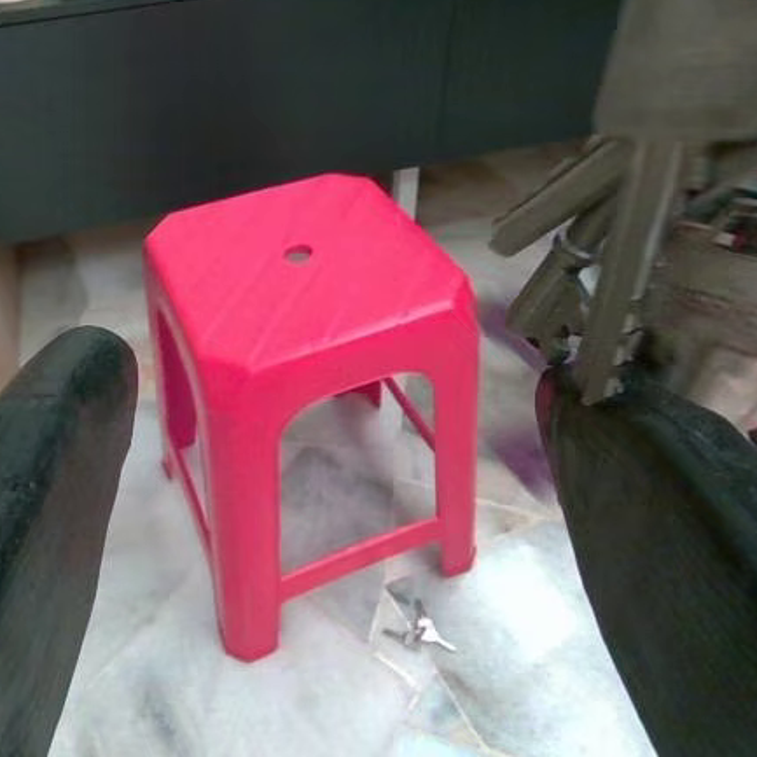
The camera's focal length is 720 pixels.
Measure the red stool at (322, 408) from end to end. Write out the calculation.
True size ≈ 44.5 cm
Endpoints: (299, 181), (339, 576)
Size in pixels = √((339 − 299)² + (576 − 181)²) = 397 px
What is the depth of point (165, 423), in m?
0.939
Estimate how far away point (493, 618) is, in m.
0.869
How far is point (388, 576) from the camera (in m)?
0.914
